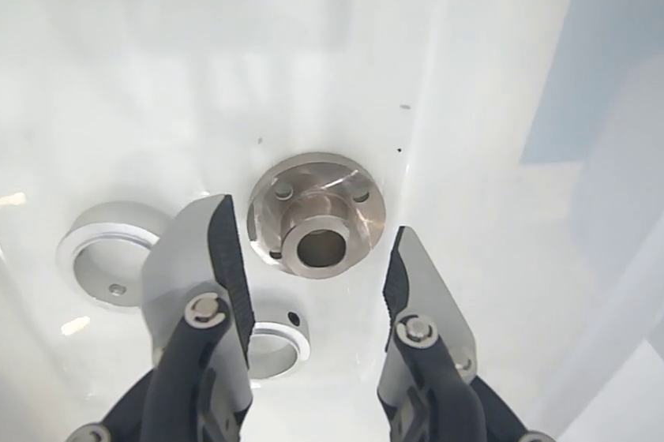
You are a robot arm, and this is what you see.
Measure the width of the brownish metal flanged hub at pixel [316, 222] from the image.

Roughly 2.1 in.

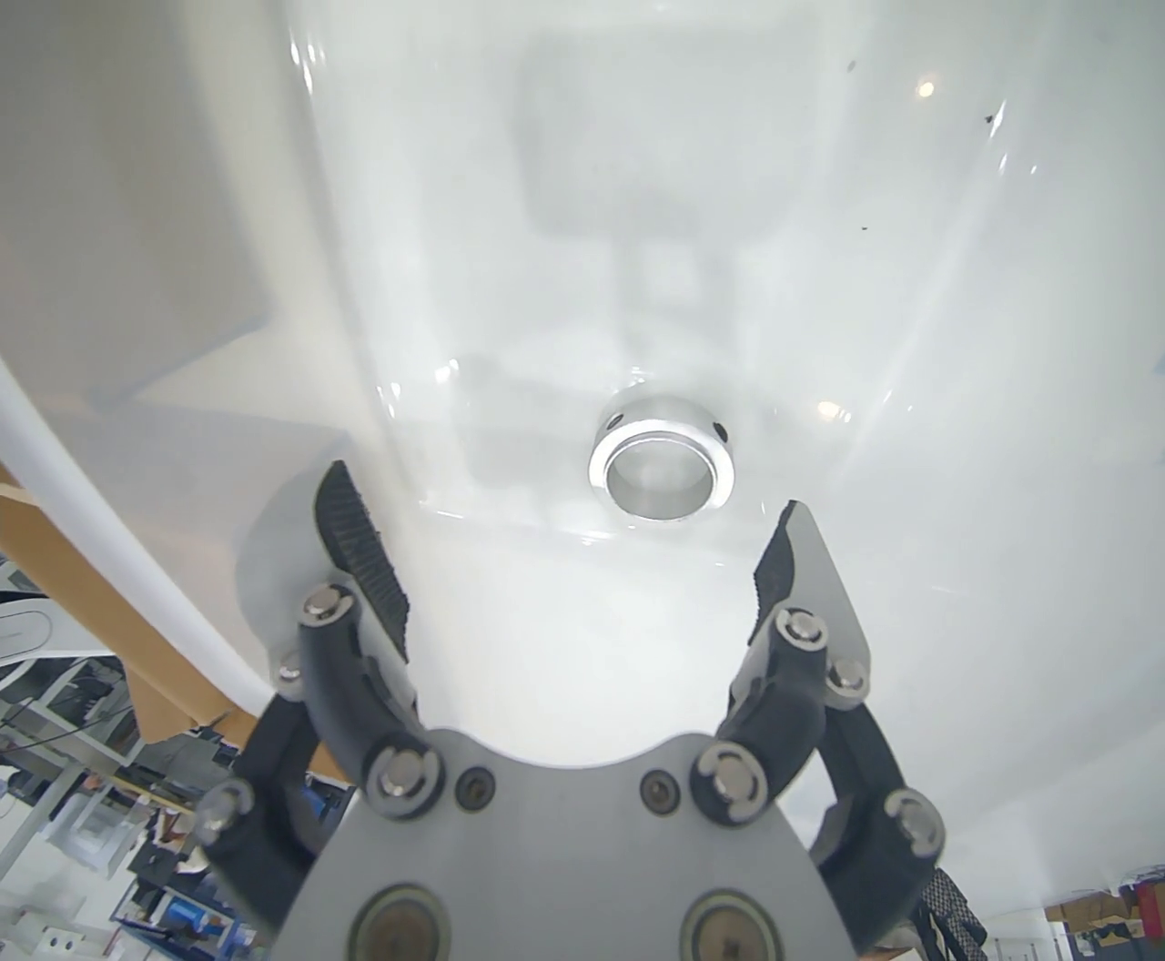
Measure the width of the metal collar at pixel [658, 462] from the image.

Roughly 1.9 in.

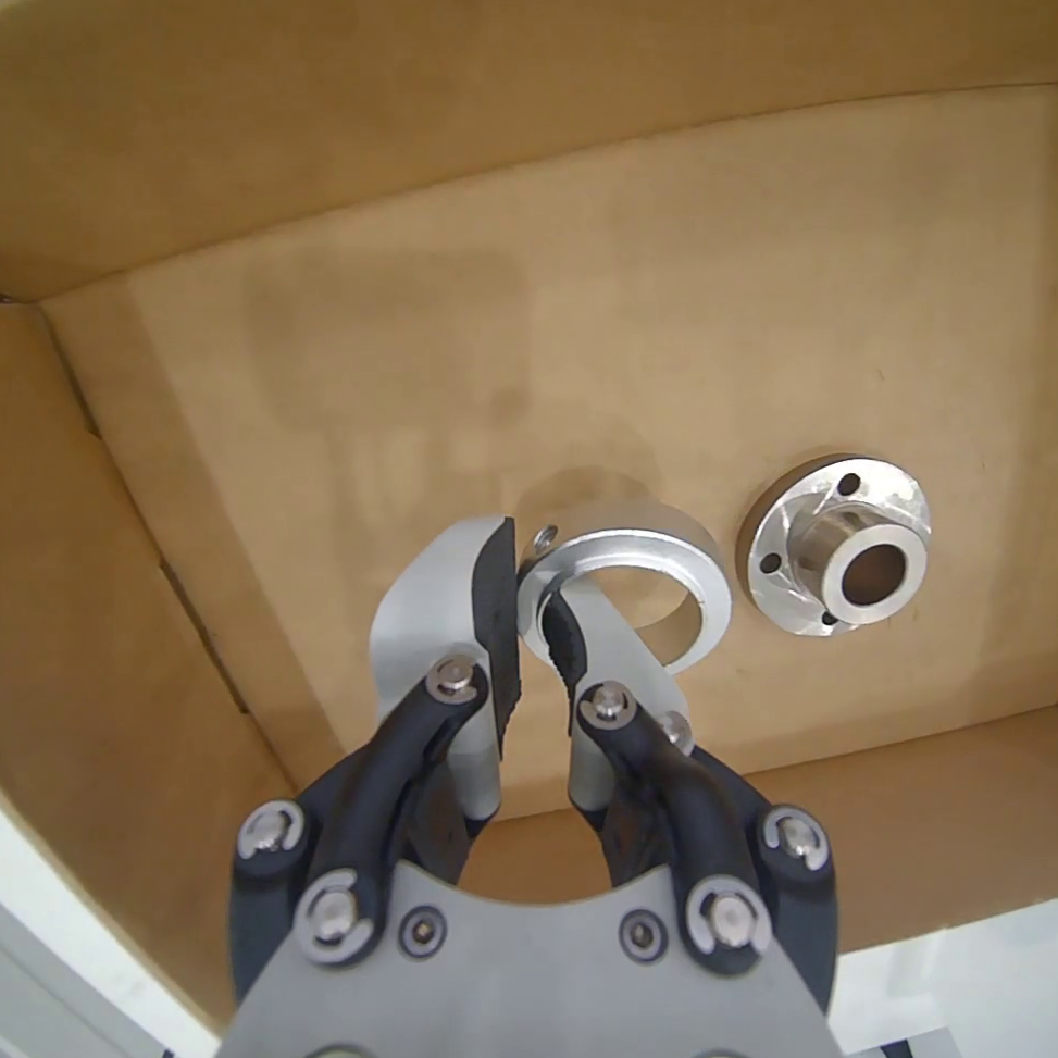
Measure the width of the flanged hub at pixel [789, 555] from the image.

Roughly 2.2 in.

